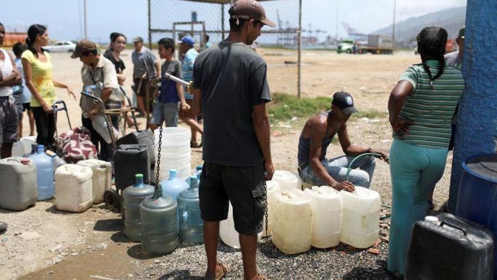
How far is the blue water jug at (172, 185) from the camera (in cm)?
448.4
